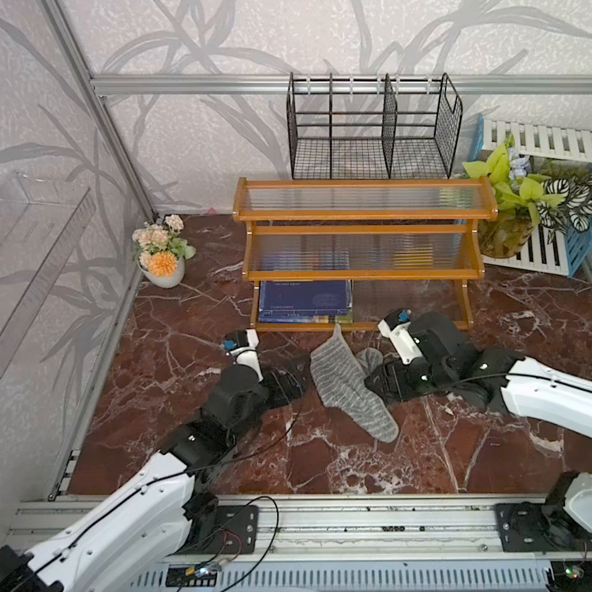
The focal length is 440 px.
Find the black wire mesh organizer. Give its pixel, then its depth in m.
(340, 128), 1.073 m
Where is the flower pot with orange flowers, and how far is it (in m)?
(162, 253), 0.995 m
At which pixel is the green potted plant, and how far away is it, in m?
(527, 199), 0.924 m
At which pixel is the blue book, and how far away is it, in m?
(330, 302), 0.995 m
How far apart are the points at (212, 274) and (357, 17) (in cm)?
66.8
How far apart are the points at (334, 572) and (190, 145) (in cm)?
94.7
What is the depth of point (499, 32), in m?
0.907
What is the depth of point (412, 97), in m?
1.020
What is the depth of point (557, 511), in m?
0.652
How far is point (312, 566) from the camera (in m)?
0.727
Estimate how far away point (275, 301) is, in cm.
100.4
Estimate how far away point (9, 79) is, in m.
0.762
